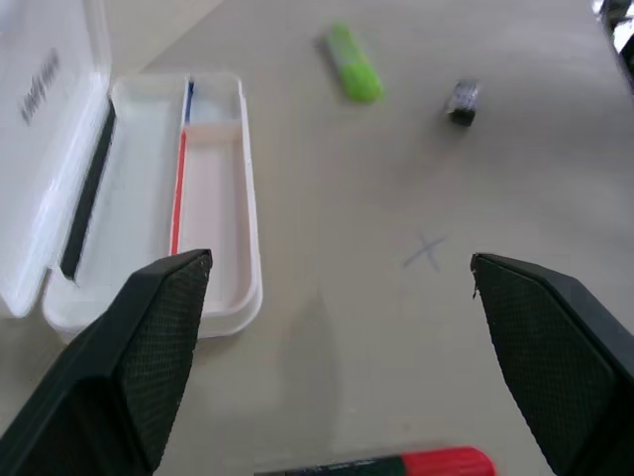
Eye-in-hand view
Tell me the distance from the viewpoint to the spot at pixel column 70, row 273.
20.1 centimetres
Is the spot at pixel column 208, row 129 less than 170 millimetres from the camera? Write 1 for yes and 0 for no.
0
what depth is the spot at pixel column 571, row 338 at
6.5 centimetres
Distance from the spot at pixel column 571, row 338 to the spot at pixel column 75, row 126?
24.2 centimetres
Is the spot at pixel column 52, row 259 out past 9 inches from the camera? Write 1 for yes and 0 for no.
0
